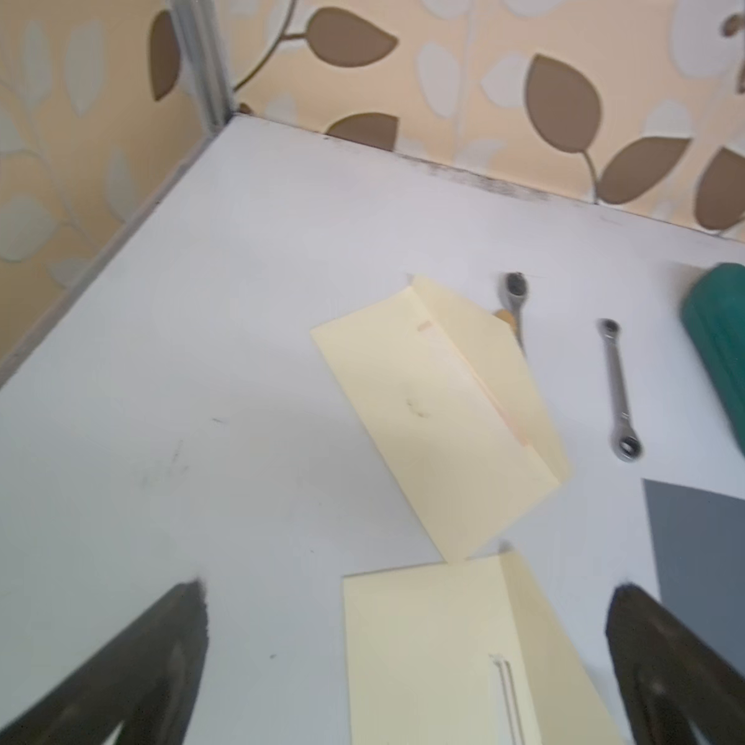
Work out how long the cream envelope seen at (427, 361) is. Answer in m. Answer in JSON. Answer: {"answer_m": 0.217}
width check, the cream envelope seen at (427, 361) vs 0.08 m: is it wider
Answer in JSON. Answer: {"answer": true}
